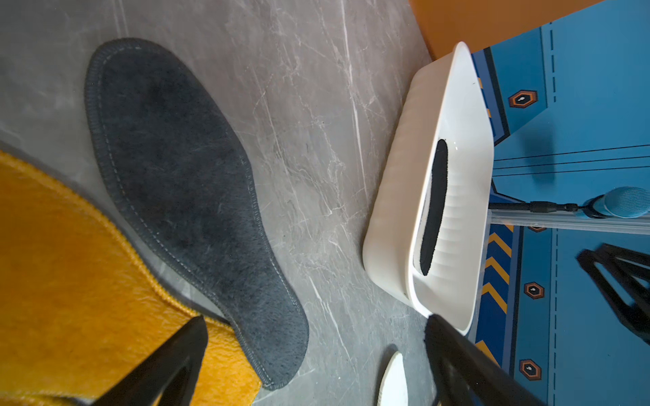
Prompt: Suppose a gust pushed the black insole at (441,158) rightward in the camera's view. Would that bring it nearer to the dark grey insole at (174,165) side to side?
Response: no

Prompt: To stretch a string straight from the camera to one object, which needs the shorter string, the black insole at (441,158) or the dark grey insole at (174,165)?
Response: the dark grey insole

Prompt: Scanning the photo from the right edge inward, does the dark grey insole at (174,165) show up later than the black insole at (441,158)?
Response: yes

Prompt: If someone wrongly assumed the black insole at (441,158) and the dark grey insole at (174,165) were equally far from the camera, would they underestimate or overestimate how big the dark grey insole at (174,165) is compared with the black insole at (441,158)?
Response: overestimate

